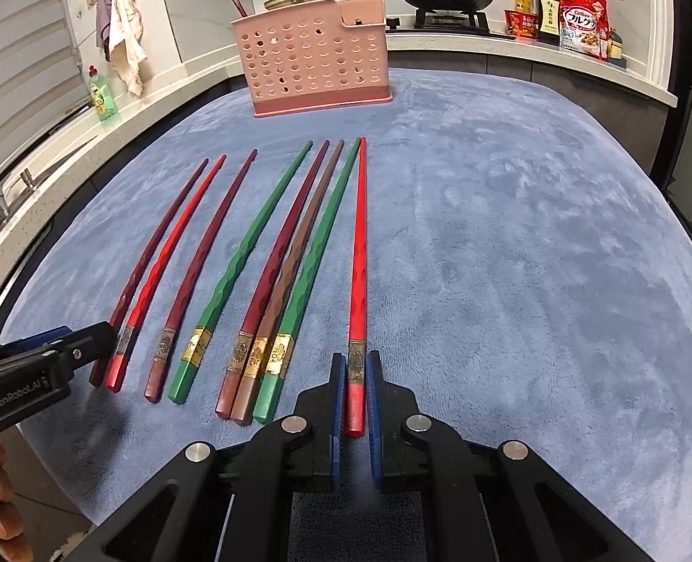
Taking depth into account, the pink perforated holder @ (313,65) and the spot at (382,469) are 40 cm apart.
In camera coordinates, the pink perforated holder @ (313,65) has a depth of 31 cm.
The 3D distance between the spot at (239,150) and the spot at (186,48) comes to 76 cm.
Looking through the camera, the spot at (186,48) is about 65 cm away.
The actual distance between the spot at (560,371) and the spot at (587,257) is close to 8 cm.
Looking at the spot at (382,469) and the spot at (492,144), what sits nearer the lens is the spot at (382,469).
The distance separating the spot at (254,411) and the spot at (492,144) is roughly 27 cm.
